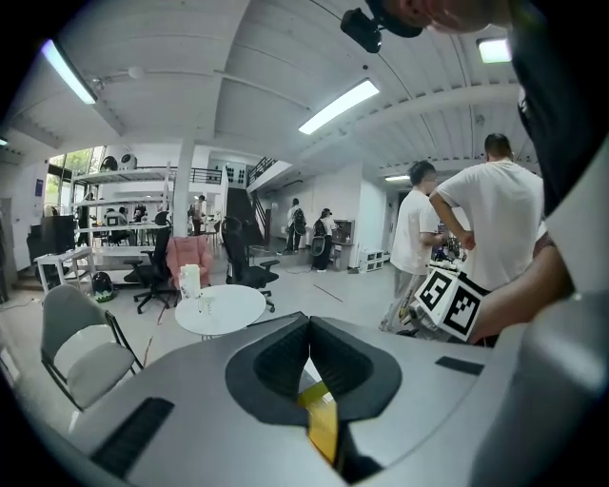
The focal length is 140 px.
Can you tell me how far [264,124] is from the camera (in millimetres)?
2030

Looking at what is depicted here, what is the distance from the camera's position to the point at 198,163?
19.112 ft

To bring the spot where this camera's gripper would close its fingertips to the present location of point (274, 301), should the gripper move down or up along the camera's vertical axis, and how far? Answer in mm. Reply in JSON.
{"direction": "down", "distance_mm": 791}

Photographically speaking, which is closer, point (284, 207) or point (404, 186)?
point (404, 186)

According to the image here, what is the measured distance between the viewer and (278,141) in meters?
2.629

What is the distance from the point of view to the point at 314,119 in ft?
4.811

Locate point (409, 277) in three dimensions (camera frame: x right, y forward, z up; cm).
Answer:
(85.7, 104.6, -27.0)

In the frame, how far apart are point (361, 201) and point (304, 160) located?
1703 millimetres

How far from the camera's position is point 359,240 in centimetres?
350.7

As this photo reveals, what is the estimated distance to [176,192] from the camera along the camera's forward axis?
1.938m

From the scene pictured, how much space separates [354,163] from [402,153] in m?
1.179

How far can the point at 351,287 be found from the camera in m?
2.686

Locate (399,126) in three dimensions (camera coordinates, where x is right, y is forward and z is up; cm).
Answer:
(148.2, 169.7, 191.4)

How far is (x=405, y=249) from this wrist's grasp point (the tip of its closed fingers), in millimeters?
1244

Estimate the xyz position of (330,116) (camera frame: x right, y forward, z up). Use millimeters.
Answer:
(280, 1381, 1552)

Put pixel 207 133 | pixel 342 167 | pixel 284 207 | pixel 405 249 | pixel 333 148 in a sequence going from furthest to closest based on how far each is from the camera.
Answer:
pixel 284 207, pixel 342 167, pixel 333 148, pixel 207 133, pixel 405 249

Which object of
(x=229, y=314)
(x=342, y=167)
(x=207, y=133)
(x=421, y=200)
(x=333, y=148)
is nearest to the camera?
(x=229, y=314)

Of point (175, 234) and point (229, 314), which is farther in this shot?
point (175, 234)

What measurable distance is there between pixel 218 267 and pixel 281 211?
3.298 metres

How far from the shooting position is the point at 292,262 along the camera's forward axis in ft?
12.465

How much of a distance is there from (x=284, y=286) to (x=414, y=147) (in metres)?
3.712

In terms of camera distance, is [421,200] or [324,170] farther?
[324,170]

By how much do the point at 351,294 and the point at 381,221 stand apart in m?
2.610

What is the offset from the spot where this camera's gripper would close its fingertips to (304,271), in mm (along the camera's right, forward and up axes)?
(-88, 3307, -584)

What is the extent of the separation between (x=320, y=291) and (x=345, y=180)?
2.845 metres

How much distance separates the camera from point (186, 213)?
218.6 centimetres

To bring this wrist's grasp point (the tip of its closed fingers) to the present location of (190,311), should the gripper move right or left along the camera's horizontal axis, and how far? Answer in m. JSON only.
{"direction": "left", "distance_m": 0.587}
